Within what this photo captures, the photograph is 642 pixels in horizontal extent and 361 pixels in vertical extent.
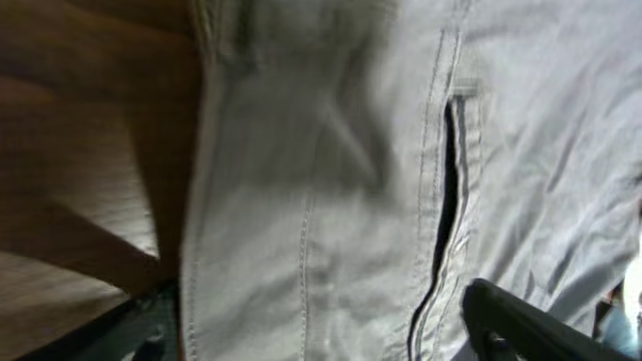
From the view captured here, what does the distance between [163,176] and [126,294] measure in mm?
35

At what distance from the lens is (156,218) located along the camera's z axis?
0.089 meters

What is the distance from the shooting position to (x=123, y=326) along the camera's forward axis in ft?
0.225

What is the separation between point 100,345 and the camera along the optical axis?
6.2cm

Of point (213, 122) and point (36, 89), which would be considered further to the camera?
point (213, 122)

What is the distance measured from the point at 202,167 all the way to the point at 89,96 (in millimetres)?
30

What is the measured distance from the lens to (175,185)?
89mm

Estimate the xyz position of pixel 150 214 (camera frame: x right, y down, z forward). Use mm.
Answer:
(-47, 9, 88)

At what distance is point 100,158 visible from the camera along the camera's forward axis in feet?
0.253

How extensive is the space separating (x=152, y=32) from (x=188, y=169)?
0.115 ft

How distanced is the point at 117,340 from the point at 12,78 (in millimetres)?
57

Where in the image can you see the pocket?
(448, 201)

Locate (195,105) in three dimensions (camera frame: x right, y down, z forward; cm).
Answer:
(-3.4, -2.0, 8.7)

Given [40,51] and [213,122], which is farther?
[213,122]

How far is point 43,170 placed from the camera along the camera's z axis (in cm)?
7.2

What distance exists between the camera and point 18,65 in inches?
2.54

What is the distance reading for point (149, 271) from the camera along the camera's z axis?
9.2 centimetres
